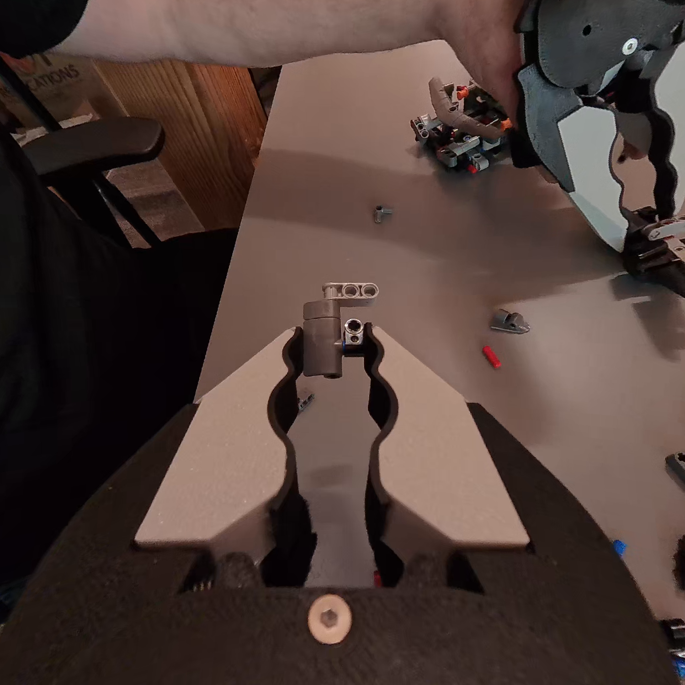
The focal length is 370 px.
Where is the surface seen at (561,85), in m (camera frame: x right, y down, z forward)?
(0.108, -0.126, 0.192)

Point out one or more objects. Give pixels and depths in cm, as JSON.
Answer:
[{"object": "chassis", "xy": [460, 130], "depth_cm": 33.7}]

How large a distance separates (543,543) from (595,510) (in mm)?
160

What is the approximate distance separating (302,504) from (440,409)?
0.151 m

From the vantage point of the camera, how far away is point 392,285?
0.938 ft

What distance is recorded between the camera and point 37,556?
0.293 m

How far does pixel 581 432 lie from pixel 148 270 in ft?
1.351

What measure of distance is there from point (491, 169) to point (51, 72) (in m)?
2.920

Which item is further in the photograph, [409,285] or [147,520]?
[409,285]

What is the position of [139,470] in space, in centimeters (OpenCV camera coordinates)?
(-4.1, 2.6, 7.2)

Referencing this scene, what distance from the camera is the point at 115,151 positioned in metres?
0.467

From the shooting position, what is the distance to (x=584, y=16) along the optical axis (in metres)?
0.178

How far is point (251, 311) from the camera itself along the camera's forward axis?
304 millimetres

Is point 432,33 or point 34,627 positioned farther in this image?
point 432,33

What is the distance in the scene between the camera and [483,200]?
0.311 metres

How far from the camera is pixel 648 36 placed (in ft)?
0.599

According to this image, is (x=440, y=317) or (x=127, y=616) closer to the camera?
(x=127, y=616)

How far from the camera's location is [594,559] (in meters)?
0.060
